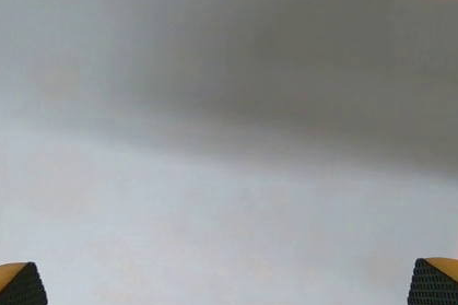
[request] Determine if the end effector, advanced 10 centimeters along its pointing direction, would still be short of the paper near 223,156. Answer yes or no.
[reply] No.
